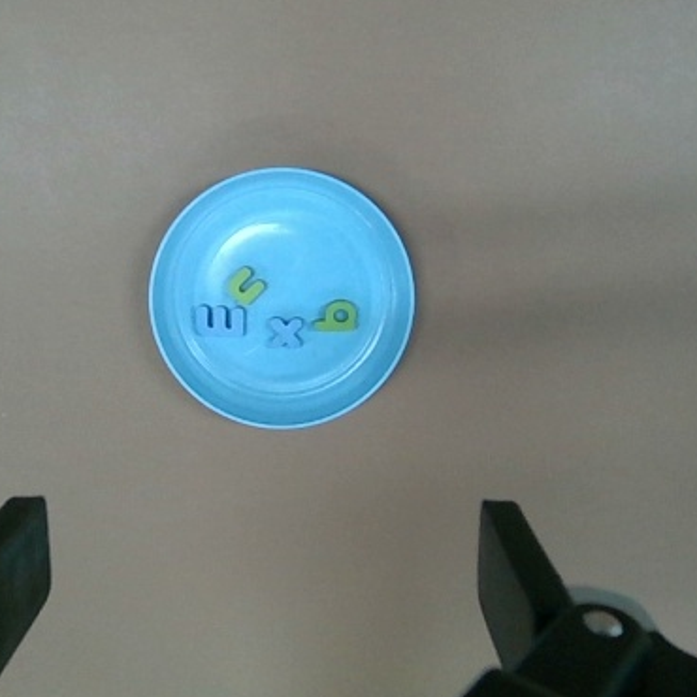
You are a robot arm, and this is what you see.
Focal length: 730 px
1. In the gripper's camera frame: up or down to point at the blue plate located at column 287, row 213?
up
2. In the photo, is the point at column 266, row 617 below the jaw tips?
yes
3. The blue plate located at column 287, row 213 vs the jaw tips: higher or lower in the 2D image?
higher
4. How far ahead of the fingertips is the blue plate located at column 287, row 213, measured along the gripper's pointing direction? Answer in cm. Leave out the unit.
40.5
